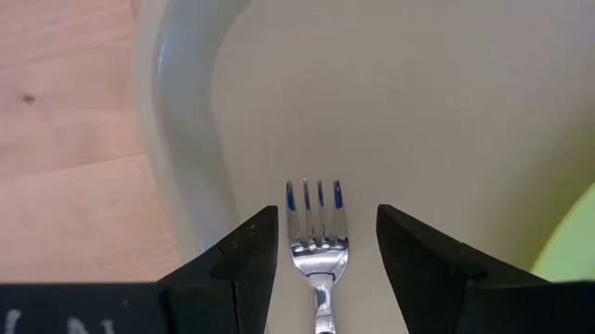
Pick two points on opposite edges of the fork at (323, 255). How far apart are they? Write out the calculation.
True size ≈ 2.5 cm
Endpoints: (292, 259), (348, 253)
Size in the image = √((348 − 292)² + (259 − 253)²) = 56 px
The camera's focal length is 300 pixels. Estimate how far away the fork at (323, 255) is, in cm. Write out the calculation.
Depth = focal length × true size / size in the image = 300 × 2.5 / 56 = 13.4 cm
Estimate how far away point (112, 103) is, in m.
0.122
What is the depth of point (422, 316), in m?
0.073
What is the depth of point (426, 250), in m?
0.070
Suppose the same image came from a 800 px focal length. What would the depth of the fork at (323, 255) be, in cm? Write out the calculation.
Depth = focal length × true size / size in the image = 800 × 2.5 / 56 = 35.7 cm
